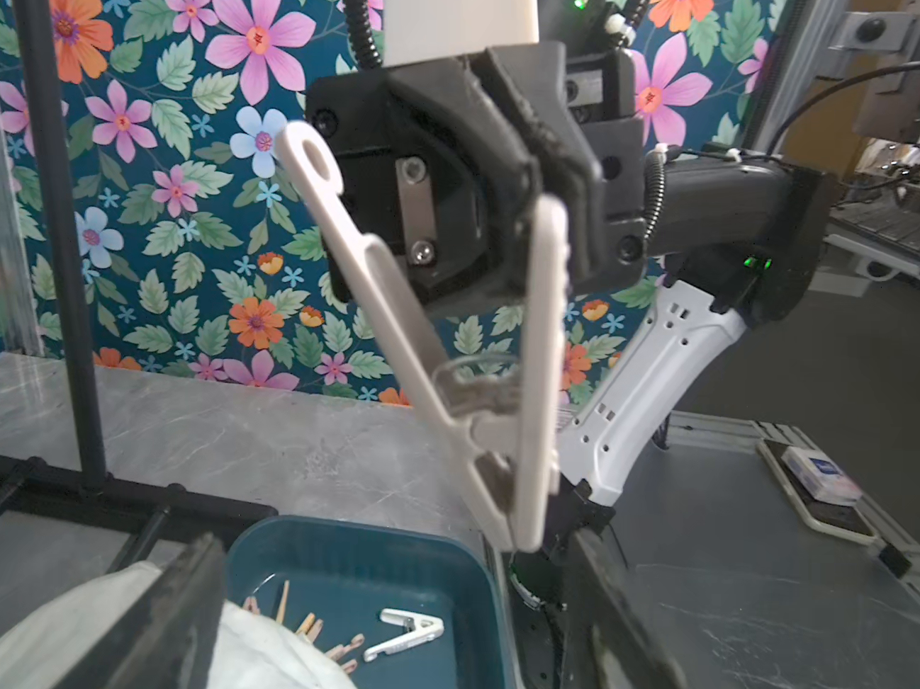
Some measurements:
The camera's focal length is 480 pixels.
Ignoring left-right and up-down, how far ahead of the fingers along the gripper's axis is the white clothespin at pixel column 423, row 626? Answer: Roughly 21.1 cm.
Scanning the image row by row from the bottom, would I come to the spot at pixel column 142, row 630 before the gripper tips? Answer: Yes.
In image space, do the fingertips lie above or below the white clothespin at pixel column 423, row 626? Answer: Above.
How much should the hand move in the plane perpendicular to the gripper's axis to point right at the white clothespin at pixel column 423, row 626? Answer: Right by 2.1 cm, then down by 39.3 cm.
